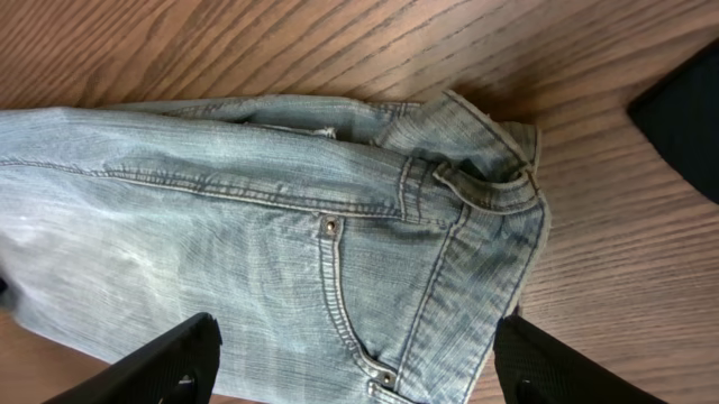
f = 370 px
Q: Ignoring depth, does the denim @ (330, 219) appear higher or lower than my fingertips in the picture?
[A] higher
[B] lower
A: A
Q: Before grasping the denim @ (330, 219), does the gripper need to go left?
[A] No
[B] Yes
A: B
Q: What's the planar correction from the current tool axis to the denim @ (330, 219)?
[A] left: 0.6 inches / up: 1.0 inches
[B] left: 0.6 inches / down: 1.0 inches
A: B
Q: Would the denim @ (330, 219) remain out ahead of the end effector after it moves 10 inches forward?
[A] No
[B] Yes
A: A
